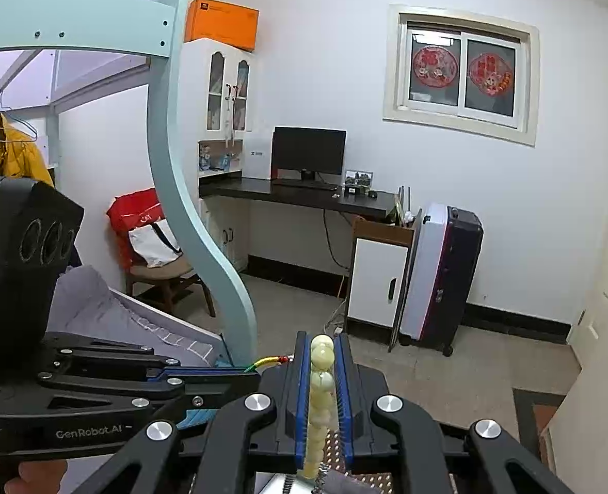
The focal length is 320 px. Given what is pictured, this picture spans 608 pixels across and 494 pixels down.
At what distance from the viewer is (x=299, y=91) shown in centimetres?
206.1

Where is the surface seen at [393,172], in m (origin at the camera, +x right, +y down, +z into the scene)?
(0.573, -0.491, 1.989)

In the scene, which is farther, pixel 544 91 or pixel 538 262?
pixel 538 262

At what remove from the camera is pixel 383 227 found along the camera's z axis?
4.895 feet

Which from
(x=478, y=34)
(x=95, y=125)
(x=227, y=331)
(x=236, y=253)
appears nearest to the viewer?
(x=227, y=331)

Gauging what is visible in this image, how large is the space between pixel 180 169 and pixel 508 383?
1.823 m

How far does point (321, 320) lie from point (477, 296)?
110.6 centimetres

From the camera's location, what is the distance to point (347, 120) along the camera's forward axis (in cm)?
200.8

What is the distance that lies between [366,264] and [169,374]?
149.8cm

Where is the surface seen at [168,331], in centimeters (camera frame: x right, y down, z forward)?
(-43.0, 25.9, 92.1)

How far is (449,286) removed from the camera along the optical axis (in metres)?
1.519

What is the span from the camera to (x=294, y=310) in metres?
2.076

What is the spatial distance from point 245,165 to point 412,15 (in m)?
1.625

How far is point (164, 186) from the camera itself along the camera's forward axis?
0.821 meters

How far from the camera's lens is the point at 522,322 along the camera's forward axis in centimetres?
185.1

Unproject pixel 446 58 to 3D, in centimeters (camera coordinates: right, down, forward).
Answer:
(91.9, -127.0, 170.6)

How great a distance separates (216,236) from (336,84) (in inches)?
52.68

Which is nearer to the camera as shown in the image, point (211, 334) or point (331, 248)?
point (211, 334)

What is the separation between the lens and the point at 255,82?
2.148 meters

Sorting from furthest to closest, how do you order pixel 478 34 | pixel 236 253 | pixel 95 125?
1. pixel 236 253
2. pixel 478 34
3. pixel 95 125

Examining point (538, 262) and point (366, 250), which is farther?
point (538, 262)

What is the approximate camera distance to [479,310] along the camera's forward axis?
6.477 feet

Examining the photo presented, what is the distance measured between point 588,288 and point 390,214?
64.08 inches
